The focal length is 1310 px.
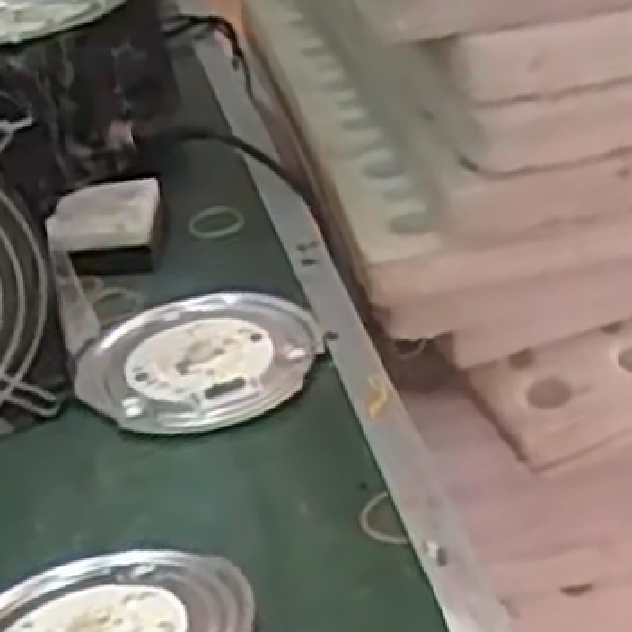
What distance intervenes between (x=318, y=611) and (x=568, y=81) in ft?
1.12

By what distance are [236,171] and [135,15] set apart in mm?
129

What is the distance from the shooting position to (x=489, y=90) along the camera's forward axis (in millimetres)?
674

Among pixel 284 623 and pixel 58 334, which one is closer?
pixel 284 623

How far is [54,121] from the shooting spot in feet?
2.39

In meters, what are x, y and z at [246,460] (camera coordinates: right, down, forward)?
(-0.028, 0.057, 0.532)

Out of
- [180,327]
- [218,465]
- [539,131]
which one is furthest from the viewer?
[539,131]

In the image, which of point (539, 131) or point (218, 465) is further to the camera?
point (539, 131)

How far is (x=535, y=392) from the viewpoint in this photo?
802 millimetres

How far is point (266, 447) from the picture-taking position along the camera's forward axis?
0.54 m

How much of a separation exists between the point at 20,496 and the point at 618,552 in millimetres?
556

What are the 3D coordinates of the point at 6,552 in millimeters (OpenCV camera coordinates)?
(-114, 86, 494)

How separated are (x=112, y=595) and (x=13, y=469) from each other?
107 millimetres

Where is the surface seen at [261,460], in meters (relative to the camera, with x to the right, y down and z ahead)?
(-0.022, 0.057, 0.530)

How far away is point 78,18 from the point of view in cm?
73.8

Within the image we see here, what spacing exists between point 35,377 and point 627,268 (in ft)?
1.17

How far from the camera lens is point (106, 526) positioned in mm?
504

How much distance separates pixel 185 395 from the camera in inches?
22.29

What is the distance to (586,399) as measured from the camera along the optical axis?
77.9 cm

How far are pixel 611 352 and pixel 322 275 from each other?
248 mm

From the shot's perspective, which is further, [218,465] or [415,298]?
[415,298]

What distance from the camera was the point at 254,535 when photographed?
491 mm

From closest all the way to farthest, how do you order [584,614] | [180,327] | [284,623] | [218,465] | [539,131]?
[284,623]
[218,465]
[180,327]
[539,131]
[584,614]
